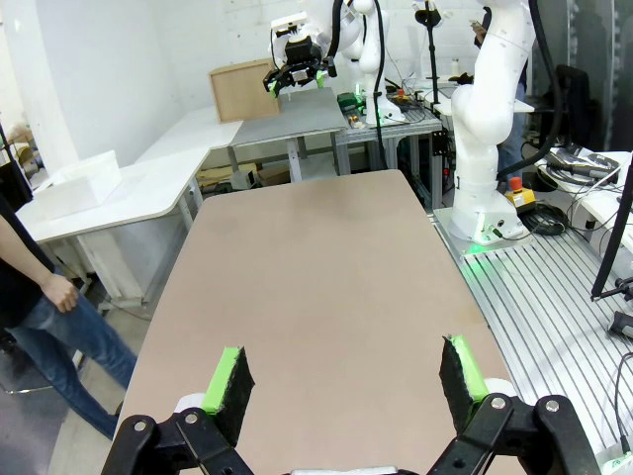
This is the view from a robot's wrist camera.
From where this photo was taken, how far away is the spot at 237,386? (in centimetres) Maybe 11.4 centimetres.
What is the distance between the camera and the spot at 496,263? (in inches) 33.1 inches, roughly.
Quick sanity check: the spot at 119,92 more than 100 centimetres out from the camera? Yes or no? yes
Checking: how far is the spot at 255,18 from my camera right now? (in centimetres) That's 292.6 centimetres.
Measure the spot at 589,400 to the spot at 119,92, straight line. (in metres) Approximately 2.710 metres.
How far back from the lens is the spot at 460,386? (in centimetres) The camera is 10.6 centimetres from the spot at 460,386.
